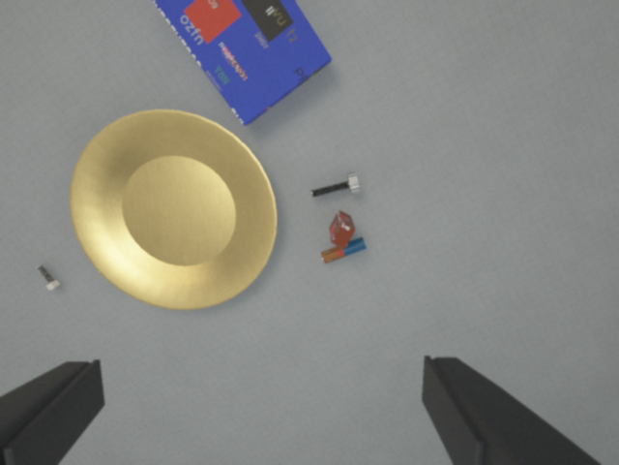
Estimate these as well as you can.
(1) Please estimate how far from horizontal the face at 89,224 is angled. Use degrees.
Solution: 23
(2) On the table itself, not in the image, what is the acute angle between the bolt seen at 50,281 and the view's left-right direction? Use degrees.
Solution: 62
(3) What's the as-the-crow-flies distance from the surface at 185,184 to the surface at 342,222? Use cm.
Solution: 17.6
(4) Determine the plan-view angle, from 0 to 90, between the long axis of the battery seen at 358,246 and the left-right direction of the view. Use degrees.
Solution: 22
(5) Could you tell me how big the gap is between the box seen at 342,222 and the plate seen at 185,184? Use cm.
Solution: 5.7
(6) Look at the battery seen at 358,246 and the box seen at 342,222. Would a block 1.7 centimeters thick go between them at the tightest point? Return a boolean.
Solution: false
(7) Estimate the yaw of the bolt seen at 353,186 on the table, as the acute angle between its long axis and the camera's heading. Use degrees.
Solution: 75
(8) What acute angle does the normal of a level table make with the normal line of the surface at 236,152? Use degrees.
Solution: 23
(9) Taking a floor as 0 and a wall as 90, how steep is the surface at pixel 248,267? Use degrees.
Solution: 23
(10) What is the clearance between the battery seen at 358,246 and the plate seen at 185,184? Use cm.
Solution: 5.5
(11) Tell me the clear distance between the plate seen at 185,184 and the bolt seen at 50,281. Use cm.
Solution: 6.2
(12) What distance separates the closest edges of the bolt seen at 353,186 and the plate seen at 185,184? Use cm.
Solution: 3.9
